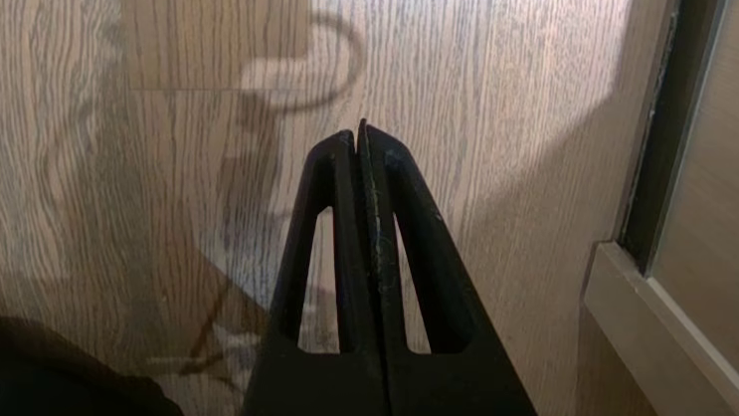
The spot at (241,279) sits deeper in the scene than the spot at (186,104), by 2.8 inches.
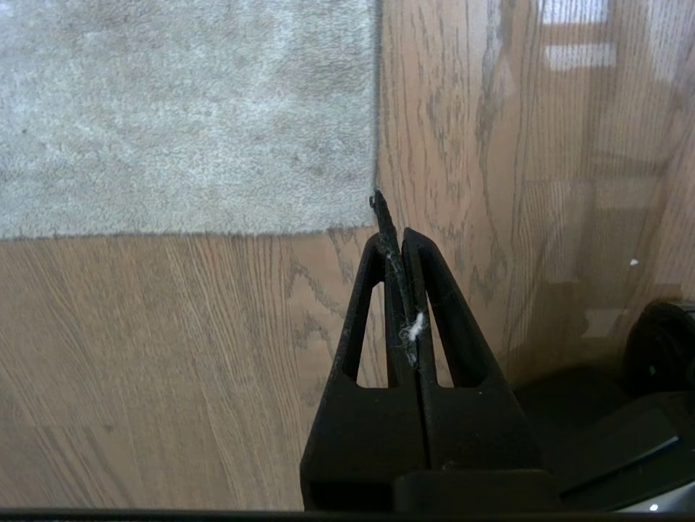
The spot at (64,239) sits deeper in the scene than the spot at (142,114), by 2.9 inches.
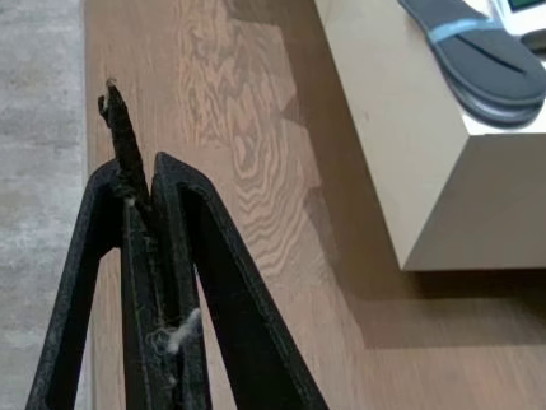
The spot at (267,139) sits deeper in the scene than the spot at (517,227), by 13.8 inches.
